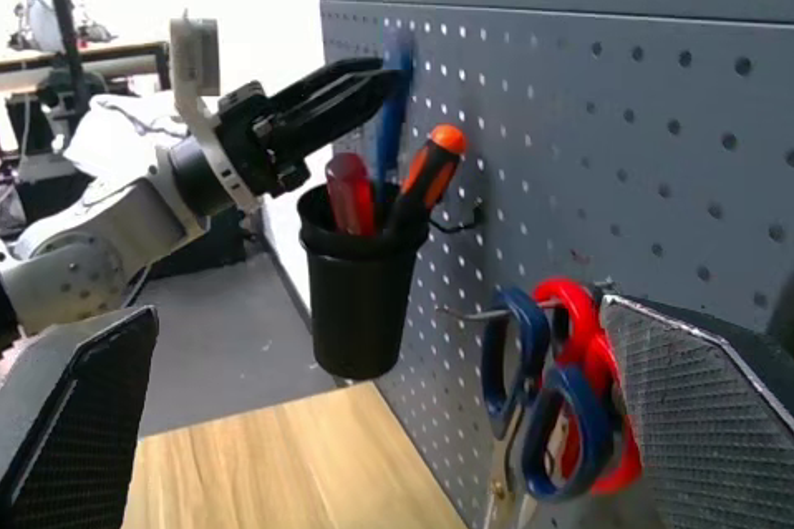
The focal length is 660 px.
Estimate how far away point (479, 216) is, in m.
0.383
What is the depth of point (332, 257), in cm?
39.3
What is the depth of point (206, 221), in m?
0.406
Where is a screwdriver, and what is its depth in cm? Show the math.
Pixel: (435, 165)
Opposite edges: (403, 227), (453, 126)
Size in pixels = sqrt((453 - 403)**2 + (227 - 126)**2) = 113 px
Physical size ~ 6.4 cm
Distance from the camera = focal length * physical size / size in pixels = 660 * 6.4 / 113 = 37.4 cm
